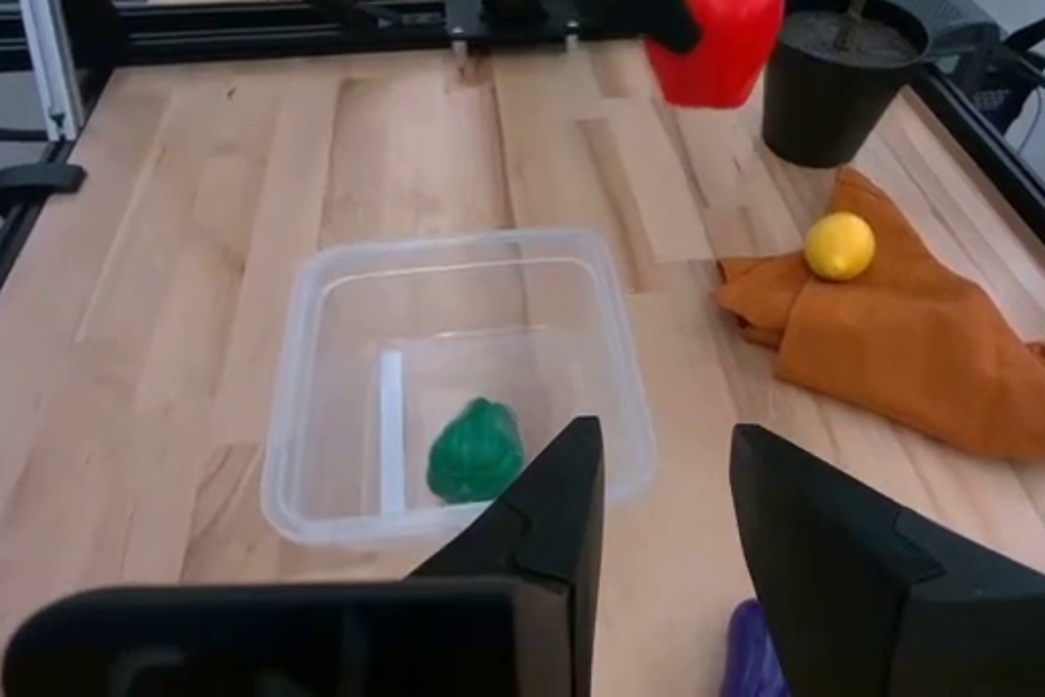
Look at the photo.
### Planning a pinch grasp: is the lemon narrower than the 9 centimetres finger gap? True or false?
true

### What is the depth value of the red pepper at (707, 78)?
25.7 centimetres

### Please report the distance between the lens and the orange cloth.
38.0 centimetres

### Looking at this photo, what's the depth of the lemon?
42.7 centimetres

